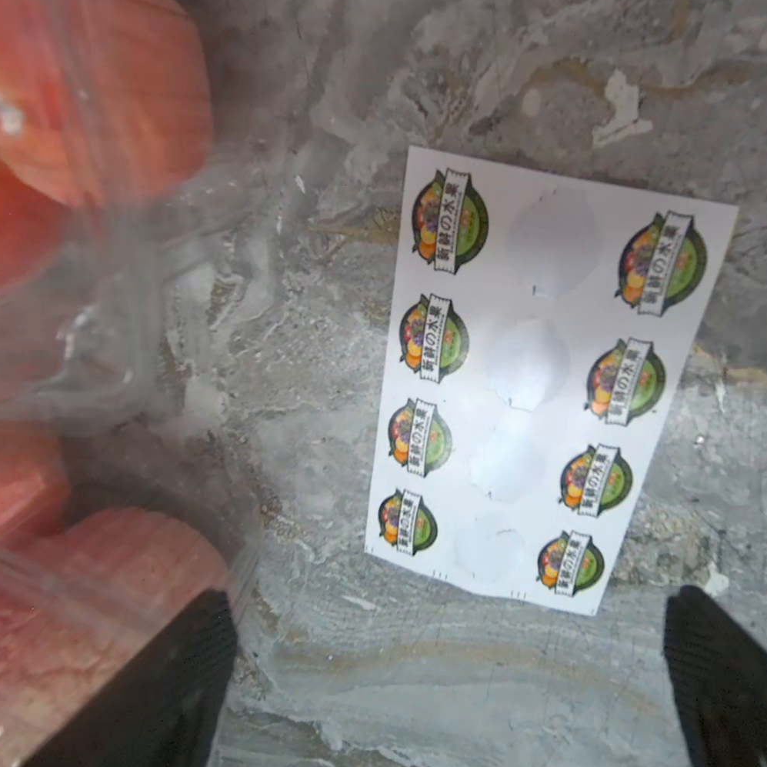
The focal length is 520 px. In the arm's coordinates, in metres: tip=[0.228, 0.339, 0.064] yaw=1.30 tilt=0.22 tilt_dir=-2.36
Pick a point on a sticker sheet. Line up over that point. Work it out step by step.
Sticker sheet: pixel (542, 383)
Where the gripper would land: (494, 449)
Gap right in the image ~ 0.012 m
Gap up in the image ~ 0.020 m
Image right, in the arm's axes = (cos(yaw), sin(yaw)) = (cos(1.30), sin(1.30)) = (0.267, 0.964)
Image up, in the arm's axes = (-sin(yaw), cos(yaw)) = (-0.964, 0.267)
Move = gap right * image right + gap up * image up = 0.012 * (0.267, 0.964) + 0.020 * (-0.964, 0.267) = (-0.016, 0.017) m
Goal = tip + move = (0.228, 0.339) + (-0.016, 0.017) = (0.212, 0.356) m
Distance to move = sqrt((-0.016)**2 + 0.017**2) = 0.023 m
Already lined up (within 0.02 m)? 0.023 >= 0.02, so no
